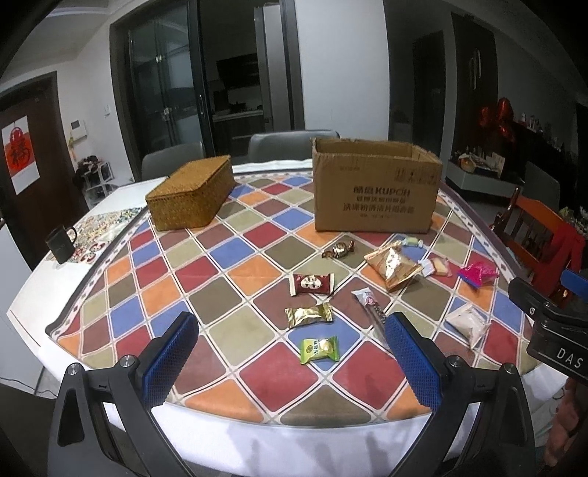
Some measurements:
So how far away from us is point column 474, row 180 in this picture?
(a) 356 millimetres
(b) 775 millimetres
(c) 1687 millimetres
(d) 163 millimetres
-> (c) 1687 millimetres
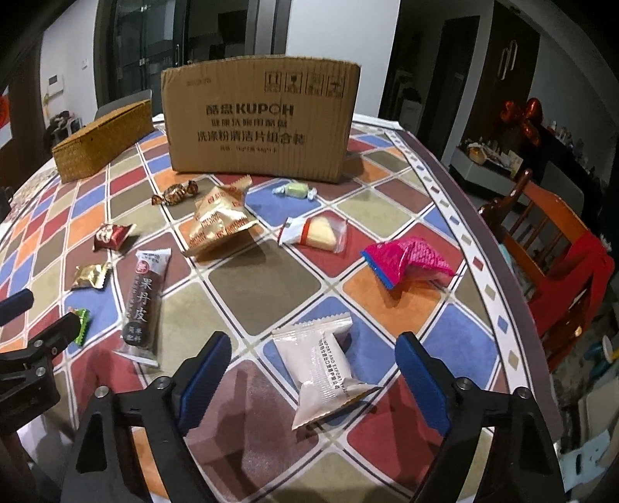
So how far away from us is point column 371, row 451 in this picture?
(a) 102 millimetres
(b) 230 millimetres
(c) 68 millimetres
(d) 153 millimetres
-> (a) 102 millimetres
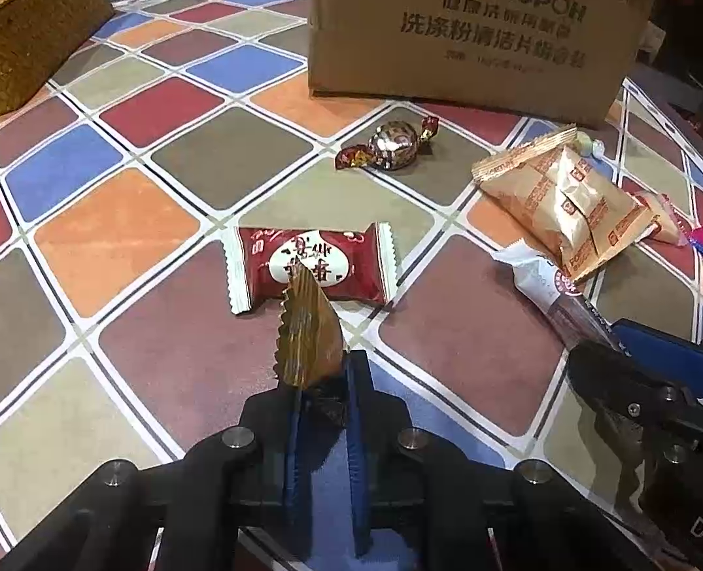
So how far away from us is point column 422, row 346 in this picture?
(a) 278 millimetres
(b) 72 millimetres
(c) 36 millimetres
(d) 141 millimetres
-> (d) 141 millimetres
